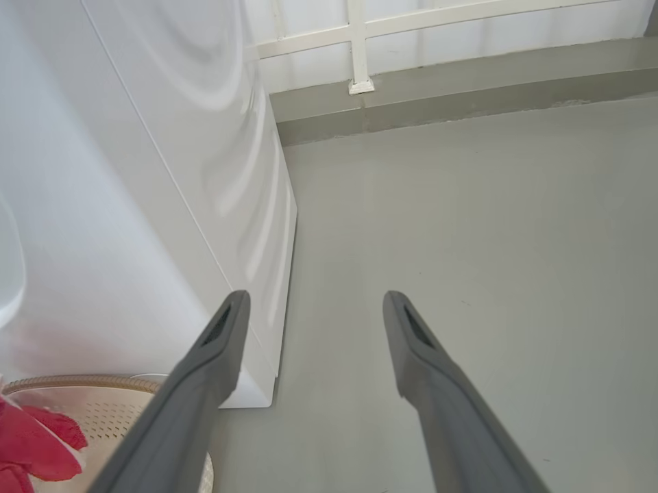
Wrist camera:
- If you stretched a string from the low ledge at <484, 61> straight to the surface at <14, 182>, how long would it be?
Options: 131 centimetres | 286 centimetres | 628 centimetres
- 131 centimetres
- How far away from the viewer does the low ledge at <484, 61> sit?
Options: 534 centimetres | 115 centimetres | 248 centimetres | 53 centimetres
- 115 centimetres
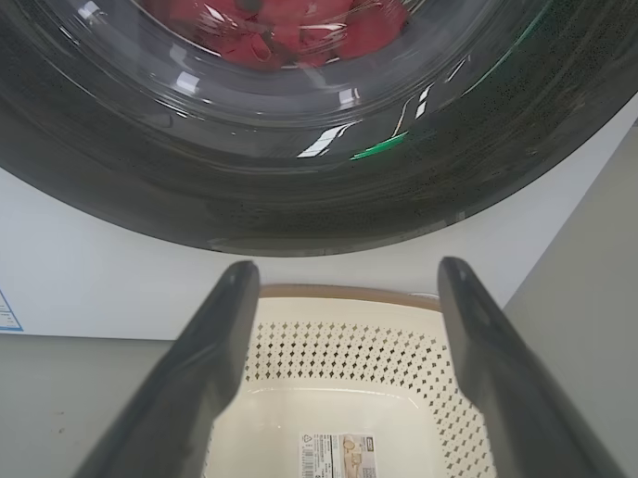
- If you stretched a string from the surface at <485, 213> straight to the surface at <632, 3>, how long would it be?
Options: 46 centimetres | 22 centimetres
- 22 centimetres
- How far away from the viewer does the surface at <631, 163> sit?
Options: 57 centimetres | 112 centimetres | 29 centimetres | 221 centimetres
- 112 centimetres
